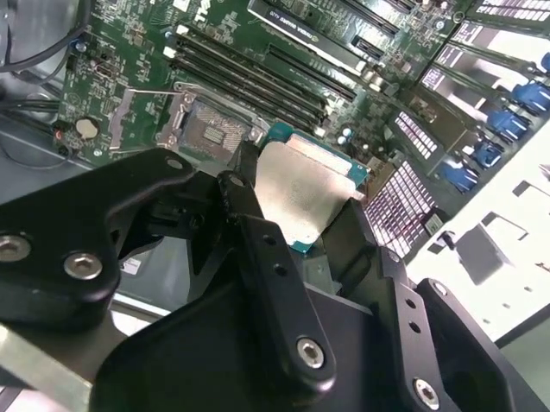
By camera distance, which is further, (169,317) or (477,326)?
(477,326)

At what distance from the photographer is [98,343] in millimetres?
59

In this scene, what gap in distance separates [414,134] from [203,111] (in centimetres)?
19.1

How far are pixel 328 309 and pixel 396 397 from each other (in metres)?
0.025

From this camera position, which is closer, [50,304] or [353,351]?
[50,304]

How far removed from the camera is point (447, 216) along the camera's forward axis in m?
0.218

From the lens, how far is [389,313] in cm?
8.7

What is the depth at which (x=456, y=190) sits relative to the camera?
9.20 inches

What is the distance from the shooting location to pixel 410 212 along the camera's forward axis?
10.75 inches

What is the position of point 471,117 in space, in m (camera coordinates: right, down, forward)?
(0.133, -0.060, 0.228)

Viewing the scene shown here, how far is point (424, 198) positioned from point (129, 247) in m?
0.232

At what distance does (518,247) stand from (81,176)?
51.5 cm

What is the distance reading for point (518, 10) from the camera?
22.8 centimetres

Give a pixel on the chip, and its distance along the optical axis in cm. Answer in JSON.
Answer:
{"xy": [306, 193], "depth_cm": 14.4}

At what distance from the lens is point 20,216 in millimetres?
63

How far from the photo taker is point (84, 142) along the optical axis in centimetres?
34.5

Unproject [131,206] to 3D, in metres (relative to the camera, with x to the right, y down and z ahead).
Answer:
(-0.035, 0.000, 0.084)

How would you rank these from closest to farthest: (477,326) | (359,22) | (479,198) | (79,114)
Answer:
(477,326) < (479,198) < (359,22) < (79,114)
